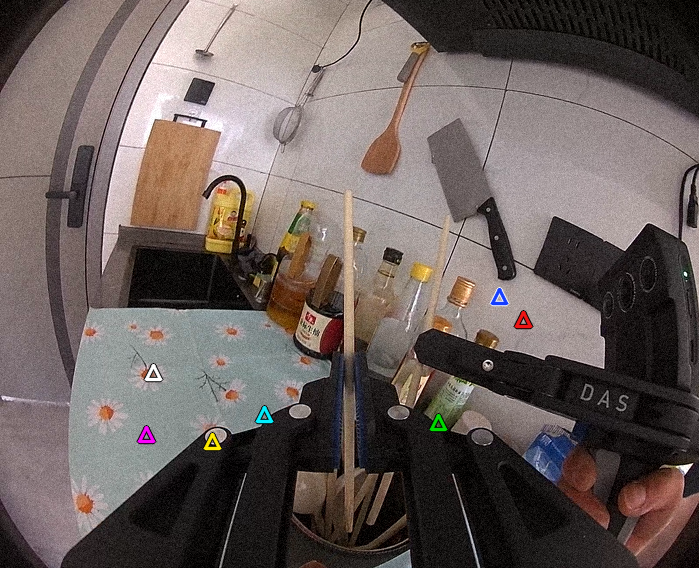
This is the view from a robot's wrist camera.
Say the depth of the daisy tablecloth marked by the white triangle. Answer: 12.0 inches
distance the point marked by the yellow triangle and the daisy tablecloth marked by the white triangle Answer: 14.1 inches
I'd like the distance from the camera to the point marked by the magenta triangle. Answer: 8.4 inches
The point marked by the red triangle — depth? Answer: 12.9 inches
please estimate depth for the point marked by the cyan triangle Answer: 13.2 inches
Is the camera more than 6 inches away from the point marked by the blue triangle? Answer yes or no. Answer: yes
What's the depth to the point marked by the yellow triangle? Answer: 2.4 inches
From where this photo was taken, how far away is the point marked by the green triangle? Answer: 13.8 inches
